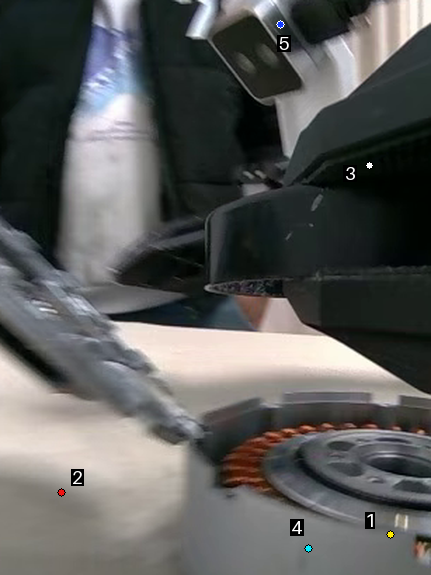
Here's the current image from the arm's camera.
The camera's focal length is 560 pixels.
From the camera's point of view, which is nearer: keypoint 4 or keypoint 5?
Keypoint 4.
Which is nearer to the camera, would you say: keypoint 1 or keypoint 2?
Keypoint 1.
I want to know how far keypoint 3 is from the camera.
7.0 centimetres.
